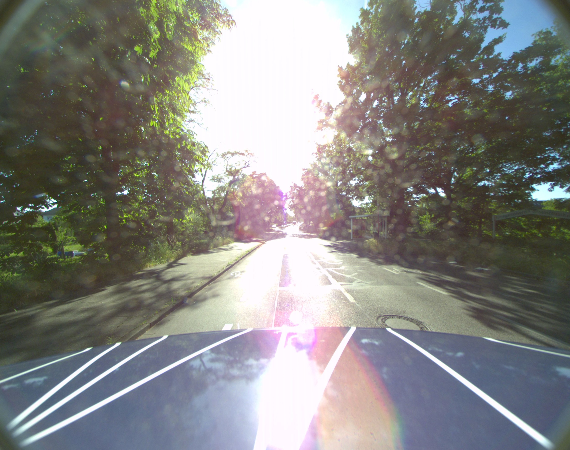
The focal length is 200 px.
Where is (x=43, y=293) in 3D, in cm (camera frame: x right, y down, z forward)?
(-519, 140, 428)

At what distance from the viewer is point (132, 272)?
6716 mm

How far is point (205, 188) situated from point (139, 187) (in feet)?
33.0

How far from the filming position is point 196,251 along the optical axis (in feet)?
37.0

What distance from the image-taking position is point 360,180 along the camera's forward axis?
80.7ft

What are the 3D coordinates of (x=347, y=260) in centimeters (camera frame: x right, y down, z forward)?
(305, 165, 995)

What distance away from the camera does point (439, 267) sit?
812 cm

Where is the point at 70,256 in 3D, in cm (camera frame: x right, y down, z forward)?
(-2476, 339, 2295)

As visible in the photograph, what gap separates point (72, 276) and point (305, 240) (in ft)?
64.7

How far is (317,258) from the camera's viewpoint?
34.2 feet

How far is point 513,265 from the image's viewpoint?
6.87m

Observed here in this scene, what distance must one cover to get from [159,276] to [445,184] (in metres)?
23.2

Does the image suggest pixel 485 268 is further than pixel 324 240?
No

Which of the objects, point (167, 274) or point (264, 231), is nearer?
point (167, 274)

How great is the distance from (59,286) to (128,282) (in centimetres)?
138

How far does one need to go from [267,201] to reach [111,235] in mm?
33829

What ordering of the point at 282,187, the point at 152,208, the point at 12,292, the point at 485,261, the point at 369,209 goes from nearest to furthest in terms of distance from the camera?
1. the point at 12,292
2. the point at 485,261
3. the point at 152,208
4. the point at 369,209
5. the point at 282,187

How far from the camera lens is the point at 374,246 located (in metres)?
12.1

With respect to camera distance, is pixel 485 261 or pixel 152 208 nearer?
pixel 485 261

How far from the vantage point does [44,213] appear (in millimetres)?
6917

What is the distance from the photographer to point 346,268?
7975mm

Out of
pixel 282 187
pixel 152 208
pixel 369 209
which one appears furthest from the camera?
pixel 282 187

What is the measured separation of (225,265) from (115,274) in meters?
3.58
